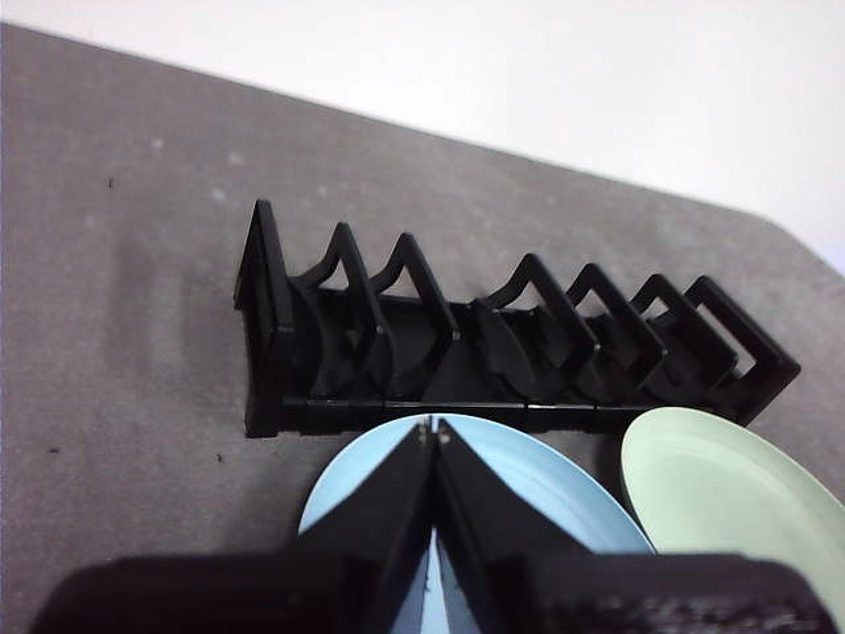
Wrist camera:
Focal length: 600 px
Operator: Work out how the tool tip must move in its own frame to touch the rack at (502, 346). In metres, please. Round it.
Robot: Move the gripper 0.05 m to the right, 0.10 m down and 0.30 m forward.
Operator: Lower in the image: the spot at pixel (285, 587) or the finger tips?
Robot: In the image, the spot at pixel (285, 587) appears lower than the finger tips.
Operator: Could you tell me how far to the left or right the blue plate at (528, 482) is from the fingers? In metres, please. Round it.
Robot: 0.06 m to the right or so.
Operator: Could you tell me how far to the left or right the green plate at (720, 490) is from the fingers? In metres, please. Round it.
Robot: 0.21 m to the right or so.
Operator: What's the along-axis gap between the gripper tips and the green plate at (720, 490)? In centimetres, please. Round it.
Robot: 26 cm in the pointing direction.
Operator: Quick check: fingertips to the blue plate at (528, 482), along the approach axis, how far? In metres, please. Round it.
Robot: 0.20 m in the pointing direction.
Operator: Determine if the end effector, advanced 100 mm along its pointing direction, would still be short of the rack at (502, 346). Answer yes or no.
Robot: yes
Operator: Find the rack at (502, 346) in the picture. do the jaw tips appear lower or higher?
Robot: The jaw tips are lower in the picture.
